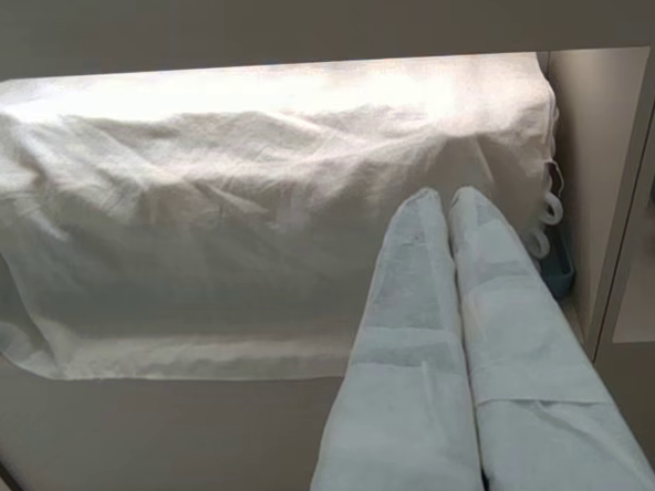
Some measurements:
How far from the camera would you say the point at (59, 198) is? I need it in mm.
about 879mm
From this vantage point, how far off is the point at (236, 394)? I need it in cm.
about 93cm
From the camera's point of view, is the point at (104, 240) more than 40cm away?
yes
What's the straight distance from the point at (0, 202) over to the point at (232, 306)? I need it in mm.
about 298mm
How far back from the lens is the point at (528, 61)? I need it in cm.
about 88cm
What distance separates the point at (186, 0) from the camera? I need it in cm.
about 57cm
